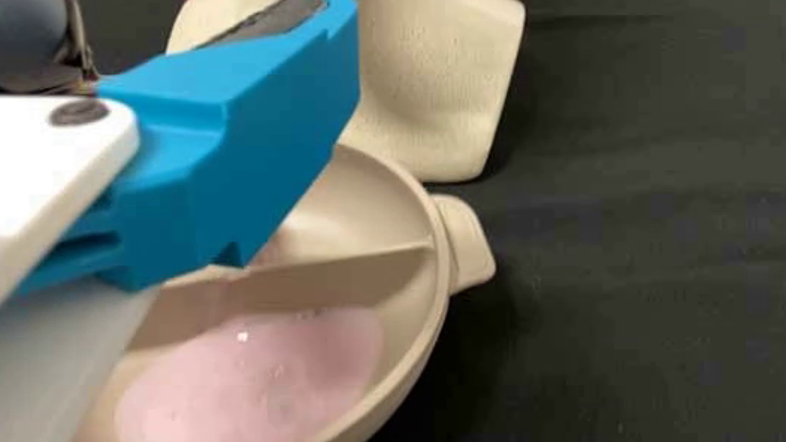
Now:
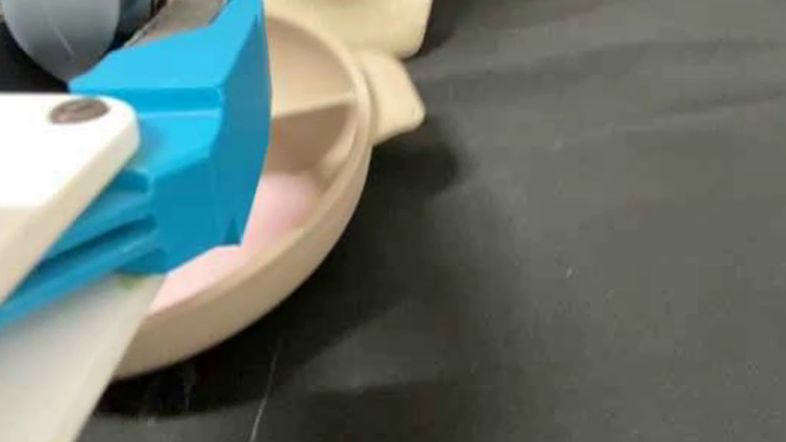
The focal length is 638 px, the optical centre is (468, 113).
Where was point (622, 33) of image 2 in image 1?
[673, 175]
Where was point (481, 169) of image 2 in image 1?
[540, 308]
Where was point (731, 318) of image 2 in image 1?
out of view
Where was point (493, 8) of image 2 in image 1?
[550, 136]
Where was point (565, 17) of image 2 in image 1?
[618, 152]
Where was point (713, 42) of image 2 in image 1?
[761, 193]
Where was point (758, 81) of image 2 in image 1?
out of view
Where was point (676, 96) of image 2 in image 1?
[727, 247]
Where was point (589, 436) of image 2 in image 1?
out of view
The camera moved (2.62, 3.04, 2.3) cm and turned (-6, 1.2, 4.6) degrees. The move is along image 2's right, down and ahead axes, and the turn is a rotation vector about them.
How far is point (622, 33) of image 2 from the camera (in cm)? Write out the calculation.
Same point in image 1: (673, 175)
Lens distortion: small
With the camera's turn undone = (673, 175) rotated by (6, -1.2, -4.6) degrees = (659, 92)
Shift in y = 92 - 33 = 59 px
Pixels from centre = 92 - 113 = -21 px
Depth = (focal length · move down - pixels from centre · move ahead) / shift = (638 · 3.04 - (-21) · 2.3) / 59 = (1939.52 - (-48.3)) / 59 = 1987.82 / 59 = 33.7 cm
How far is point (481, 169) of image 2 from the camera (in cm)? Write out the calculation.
Same point in image 1: (540, 308)
Lens distortion: small
With the camera's turn undone = (540, 308) rotated by (6, -1.2, -4.6) degrees = (537, 231)
Shift in y = 231 - 169 = 62 px
Pixels from centre = 231 - 113 = 118 px
Depth = (focal length · move down - pixels from centre · move ahead) / shift = (638 · 3.04 - 118 · 2.3) / 62 = (1939.52 - 271.4) / 62 = 1668.12 / 62 = 26.9 cm
